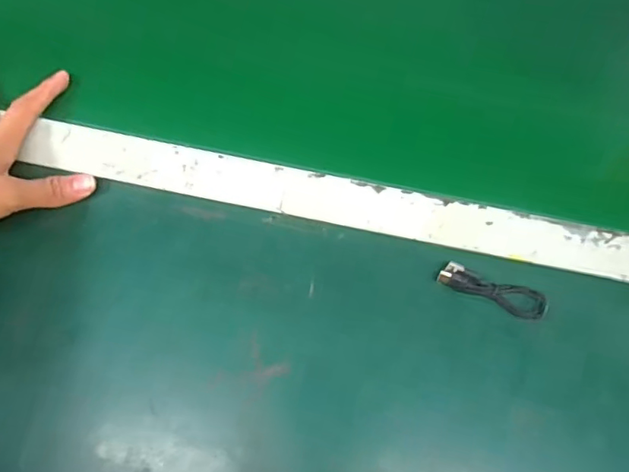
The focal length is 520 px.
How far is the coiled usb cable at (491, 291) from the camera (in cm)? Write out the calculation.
Endpoints: (437, 273), (545, 310)
True size ~ 8.7 cm
Size in the image = sqrt((545 - 437)**2 + (310 - 273)**2) = 114 px
Depth = focal length * true size / size in the image = 520 * 8.7 / 114 = 39.7 cm
